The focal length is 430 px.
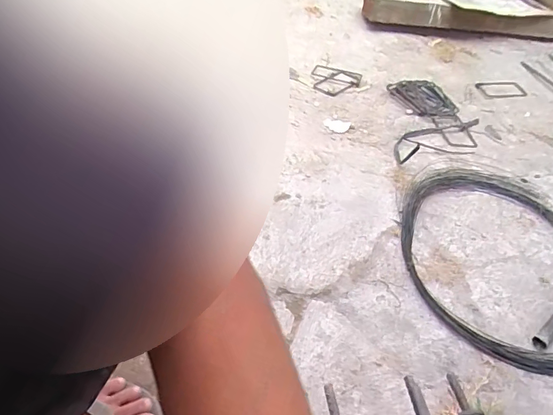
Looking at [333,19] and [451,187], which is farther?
[333,19]

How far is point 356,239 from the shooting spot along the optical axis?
759 mm

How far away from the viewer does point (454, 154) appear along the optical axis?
1011 mm

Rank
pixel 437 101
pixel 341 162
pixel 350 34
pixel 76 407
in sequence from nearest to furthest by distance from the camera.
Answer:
pixel 76 407 → pixel 341 162 → pixel 437 101 → pixel 350 34

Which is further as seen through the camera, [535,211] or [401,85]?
[401,85]

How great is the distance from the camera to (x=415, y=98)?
1.182 m

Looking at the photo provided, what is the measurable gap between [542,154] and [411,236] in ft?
1.746

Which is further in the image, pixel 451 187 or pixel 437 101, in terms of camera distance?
pixel 437 101

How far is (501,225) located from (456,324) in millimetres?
283

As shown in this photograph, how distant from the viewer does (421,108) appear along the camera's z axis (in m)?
1.160

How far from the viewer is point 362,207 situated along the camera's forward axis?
2.686 ft

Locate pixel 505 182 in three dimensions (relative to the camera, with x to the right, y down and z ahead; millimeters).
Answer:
(515, -56, 944)

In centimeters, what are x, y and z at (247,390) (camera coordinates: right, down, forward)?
(-1.3, 8.4, 19.8)

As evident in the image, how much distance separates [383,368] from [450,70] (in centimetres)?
111.7

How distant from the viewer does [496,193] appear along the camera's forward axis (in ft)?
2.975

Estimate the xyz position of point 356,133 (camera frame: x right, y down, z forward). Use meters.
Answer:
(0.200, -0.181, 1.049)

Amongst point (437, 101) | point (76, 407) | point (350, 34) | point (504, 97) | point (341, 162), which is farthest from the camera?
point (350, 34)

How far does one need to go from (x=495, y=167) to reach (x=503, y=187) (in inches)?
3.46

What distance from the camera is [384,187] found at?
0.869 m

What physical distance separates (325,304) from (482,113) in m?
0.869

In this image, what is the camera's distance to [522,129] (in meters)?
1.164

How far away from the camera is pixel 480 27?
1.523 m

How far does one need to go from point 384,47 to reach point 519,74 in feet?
1.519
